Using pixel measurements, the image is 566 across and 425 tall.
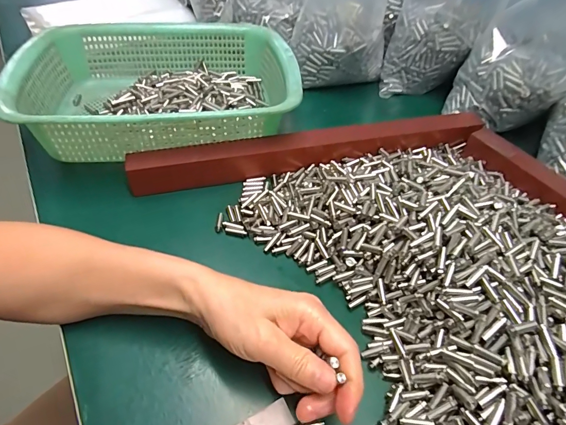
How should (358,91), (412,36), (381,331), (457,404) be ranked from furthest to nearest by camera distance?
1. (358,91)
2. (412,36)
3. (381,331)
4. (457,404)

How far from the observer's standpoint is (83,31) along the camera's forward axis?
1.512 feet

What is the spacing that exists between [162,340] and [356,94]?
433 millimetres

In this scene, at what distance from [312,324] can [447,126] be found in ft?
1.016

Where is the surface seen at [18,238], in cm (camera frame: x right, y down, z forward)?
(-19.6, 1.9, 27.1)

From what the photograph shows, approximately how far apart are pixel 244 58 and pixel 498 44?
325 mm

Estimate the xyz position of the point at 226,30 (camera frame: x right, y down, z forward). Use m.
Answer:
(-0.077, -0.247, 0.491)

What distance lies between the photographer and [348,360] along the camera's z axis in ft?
0.731

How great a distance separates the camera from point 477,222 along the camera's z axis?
0.307m

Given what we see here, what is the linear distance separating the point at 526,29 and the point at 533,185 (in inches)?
7.50

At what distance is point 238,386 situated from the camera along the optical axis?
26.8 cm

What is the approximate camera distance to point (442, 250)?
288mm

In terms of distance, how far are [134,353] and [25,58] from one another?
33.2 cm

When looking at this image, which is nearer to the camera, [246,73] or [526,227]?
[526,227]

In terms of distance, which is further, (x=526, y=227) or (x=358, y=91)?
(x=358, y=91)

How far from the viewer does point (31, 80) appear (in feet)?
1.278

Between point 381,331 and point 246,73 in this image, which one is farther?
point 246,73

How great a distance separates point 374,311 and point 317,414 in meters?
0.104

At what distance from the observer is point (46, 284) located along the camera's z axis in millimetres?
262

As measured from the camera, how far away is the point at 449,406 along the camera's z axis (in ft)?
0.790

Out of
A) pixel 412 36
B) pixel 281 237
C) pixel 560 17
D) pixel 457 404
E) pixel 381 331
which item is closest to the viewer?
pixel 457 404

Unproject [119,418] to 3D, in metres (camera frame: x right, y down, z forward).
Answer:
(-0.109, 0.137, 0.248)

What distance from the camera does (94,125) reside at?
34.1 cm
